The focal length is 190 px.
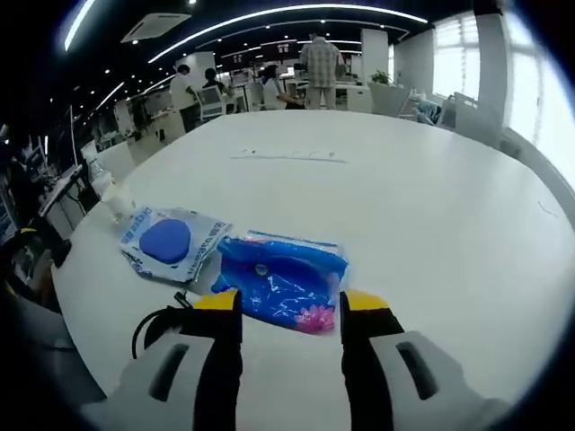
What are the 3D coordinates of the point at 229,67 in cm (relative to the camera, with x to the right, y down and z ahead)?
(-115.5, -274.5, 267.8)

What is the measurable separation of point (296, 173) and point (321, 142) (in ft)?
0.611

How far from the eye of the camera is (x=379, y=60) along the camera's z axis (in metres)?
3.495

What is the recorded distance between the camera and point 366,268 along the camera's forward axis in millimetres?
199

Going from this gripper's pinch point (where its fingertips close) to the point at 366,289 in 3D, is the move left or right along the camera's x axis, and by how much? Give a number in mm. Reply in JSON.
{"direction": "right", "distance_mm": 69}

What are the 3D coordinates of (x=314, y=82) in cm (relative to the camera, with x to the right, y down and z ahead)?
(32.7, -176.8, 211.5)

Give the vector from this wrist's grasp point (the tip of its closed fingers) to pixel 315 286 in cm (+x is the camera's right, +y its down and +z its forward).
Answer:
(1.2, 1.4, 4.1)

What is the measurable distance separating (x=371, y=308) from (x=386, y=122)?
846 millimetres

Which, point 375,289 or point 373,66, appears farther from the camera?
point 373,66

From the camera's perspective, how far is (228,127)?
0.749 metres

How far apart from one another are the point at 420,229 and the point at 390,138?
1.351 ft

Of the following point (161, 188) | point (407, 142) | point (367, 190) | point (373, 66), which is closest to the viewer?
point (367, 190)

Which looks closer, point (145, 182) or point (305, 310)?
point (305, 310)

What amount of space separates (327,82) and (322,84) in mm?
75

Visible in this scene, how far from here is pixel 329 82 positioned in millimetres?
2068

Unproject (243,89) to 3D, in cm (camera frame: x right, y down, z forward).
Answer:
(-91.2, -236.7, 300.1)

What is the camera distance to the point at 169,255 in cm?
21.8

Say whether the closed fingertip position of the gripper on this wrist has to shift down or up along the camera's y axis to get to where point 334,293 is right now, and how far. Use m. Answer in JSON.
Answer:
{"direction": "down", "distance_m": 0.020}

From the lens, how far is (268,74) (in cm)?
212.1

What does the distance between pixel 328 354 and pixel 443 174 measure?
0.456 m

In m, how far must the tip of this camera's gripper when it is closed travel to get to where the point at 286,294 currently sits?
0.050

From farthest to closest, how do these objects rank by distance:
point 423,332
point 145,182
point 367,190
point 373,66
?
point 373,66
point 145,182
point 367,190
point 423,332

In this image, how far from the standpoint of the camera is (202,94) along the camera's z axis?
2396mm

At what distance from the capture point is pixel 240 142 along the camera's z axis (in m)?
0.556

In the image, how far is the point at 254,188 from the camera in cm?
34.2

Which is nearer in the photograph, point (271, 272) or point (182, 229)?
point (271, 272)

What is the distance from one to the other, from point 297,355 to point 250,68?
150.19 inches
